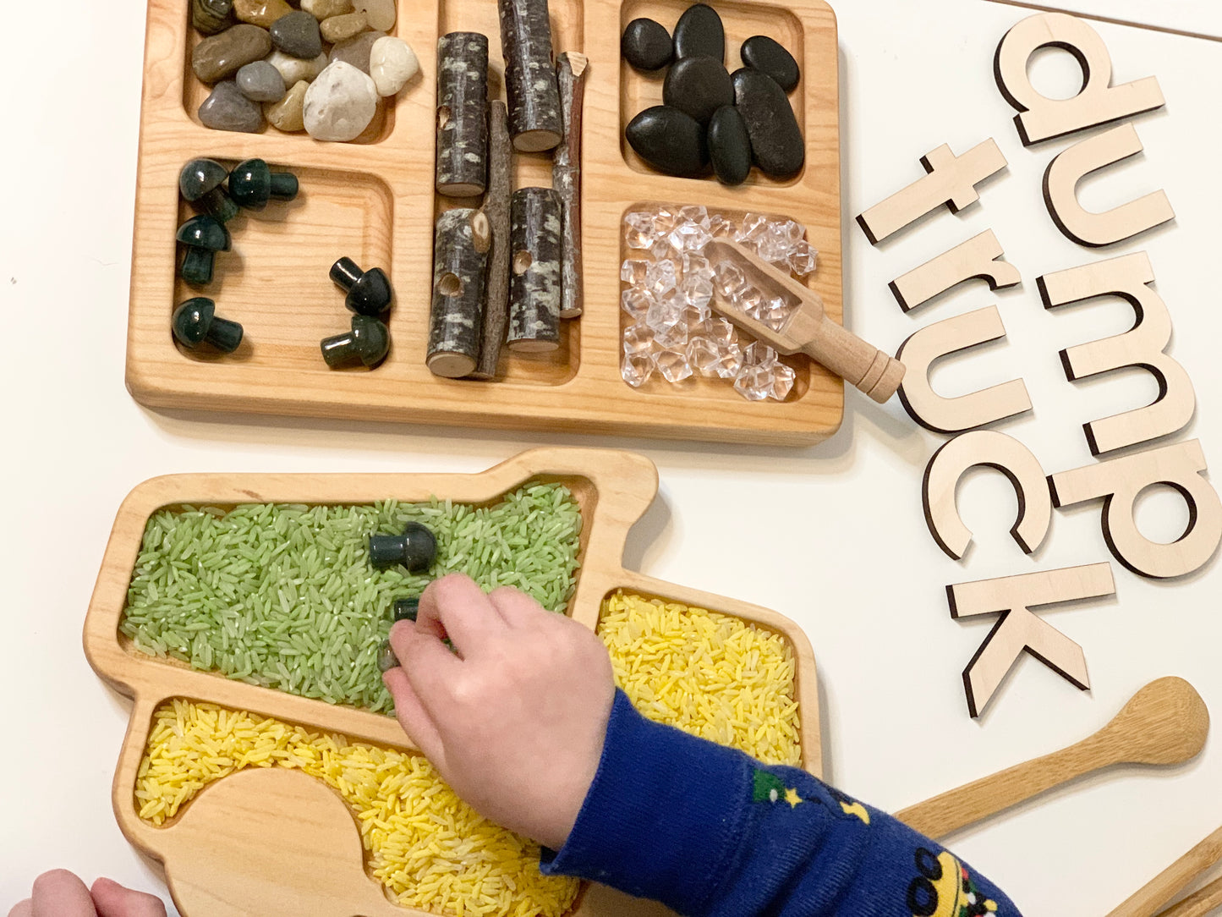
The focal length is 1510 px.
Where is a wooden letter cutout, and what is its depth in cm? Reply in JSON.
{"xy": [1126, 350], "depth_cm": 52.6}
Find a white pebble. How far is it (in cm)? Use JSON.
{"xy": [340, 103], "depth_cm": 46.4}
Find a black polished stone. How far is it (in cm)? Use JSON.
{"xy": [769, 123], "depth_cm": 49.6}
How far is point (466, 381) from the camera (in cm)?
46.7
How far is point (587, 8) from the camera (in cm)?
49.4
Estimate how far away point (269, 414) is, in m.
0.47
